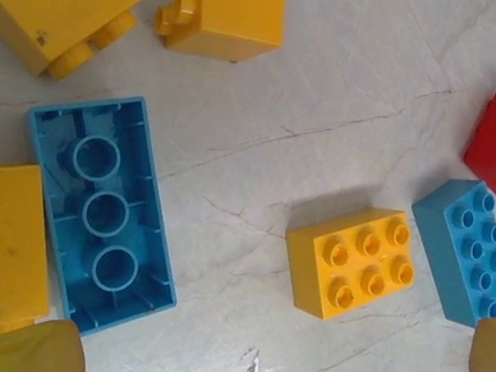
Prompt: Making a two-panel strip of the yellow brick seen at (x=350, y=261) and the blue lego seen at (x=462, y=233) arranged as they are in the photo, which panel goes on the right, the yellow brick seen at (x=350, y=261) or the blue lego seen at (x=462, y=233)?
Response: the blue lego

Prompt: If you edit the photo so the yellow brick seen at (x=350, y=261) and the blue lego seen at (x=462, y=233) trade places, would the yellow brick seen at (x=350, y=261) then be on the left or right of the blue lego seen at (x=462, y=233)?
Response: right

